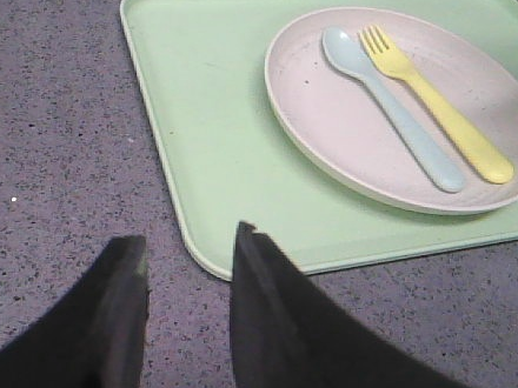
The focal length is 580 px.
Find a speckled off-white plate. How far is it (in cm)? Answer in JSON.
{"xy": [325, 111], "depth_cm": 41.7}
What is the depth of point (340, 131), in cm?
40.5
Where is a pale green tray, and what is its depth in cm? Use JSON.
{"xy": [200, 40], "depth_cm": 45.2}
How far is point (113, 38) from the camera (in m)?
0.441
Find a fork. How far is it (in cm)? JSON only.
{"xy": [479, 152], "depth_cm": 39.8}
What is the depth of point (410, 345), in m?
0.310
